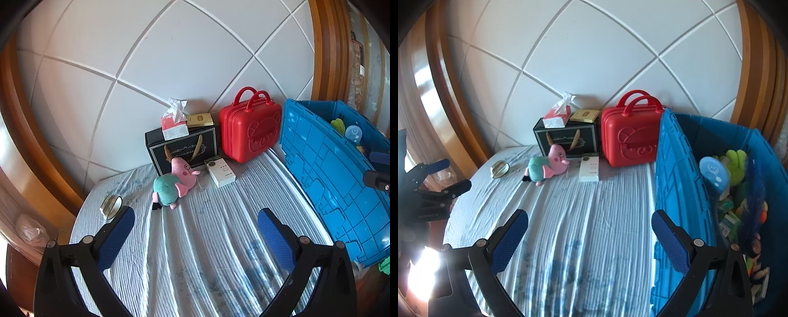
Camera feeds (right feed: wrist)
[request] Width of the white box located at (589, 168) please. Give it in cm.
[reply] 7.8 cm
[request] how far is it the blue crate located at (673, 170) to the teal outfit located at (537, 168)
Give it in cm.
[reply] 50.4 cm
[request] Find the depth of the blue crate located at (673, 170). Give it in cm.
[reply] 26.0 cm
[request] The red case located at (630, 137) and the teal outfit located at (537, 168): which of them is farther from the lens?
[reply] the teal outfit
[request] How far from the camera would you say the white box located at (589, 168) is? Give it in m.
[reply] 0.610 m
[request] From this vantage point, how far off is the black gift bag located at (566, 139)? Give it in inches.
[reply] 25.2 in
